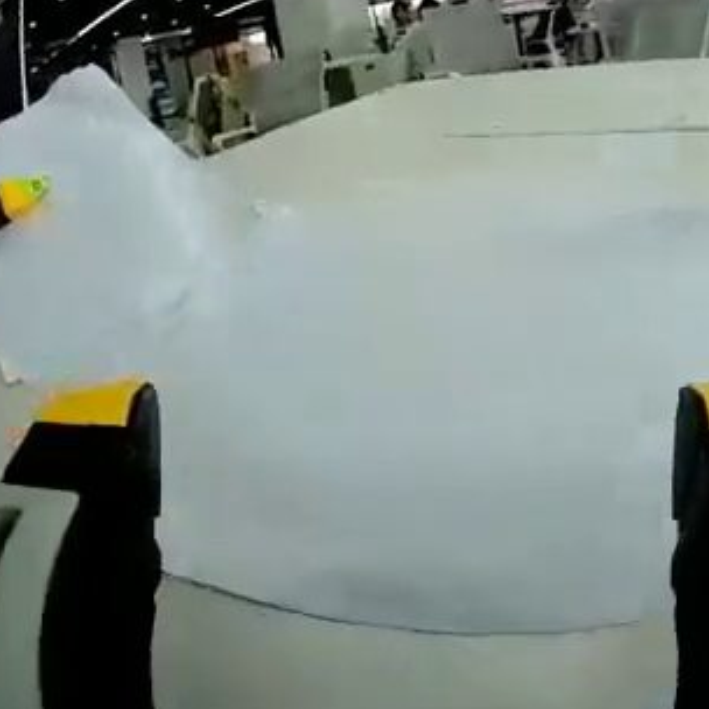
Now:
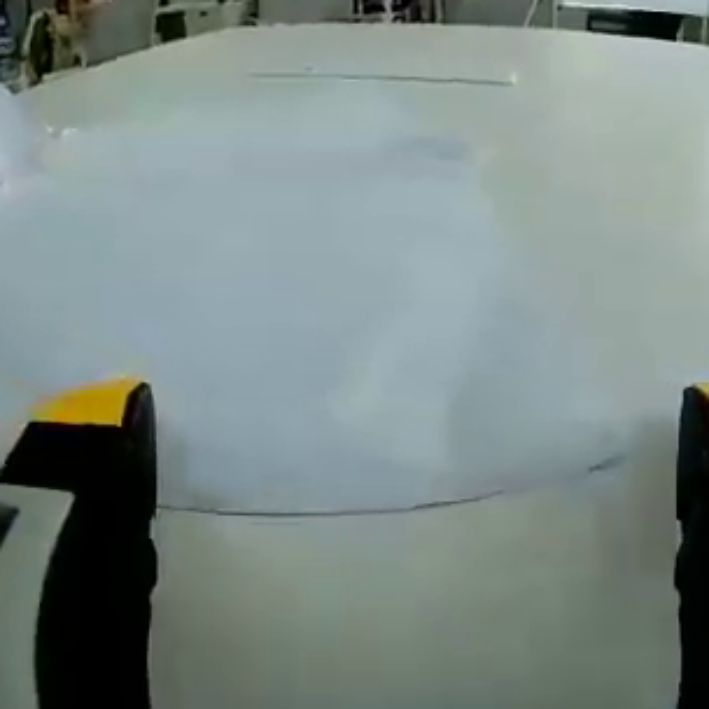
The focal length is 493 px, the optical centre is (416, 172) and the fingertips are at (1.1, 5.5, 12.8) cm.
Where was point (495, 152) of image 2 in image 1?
[694, 201]
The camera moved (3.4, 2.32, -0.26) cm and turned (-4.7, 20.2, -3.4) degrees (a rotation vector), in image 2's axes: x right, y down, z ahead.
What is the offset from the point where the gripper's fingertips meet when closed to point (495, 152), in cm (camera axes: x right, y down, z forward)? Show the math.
In image 1: (694, 201)
Lens distortion: too large to triangulate
Depth ~ 30.7 cm
Right of the camera = (x - centre x) * depth / focal length = (495 - 416) * 30.7 / 493 = 4.9 cm
Down from the camera = (y - centre y) * depth / focal length = (152 - 172) * 30.7 / 493 = -1.2 cm
Offset = (right, down, depth) - fingertips = (4.9, -1.2, 30.7) - (1.1, 5.5, 12.8) = (3.8, -6.7, 17.9) cm
Between the fingers? no
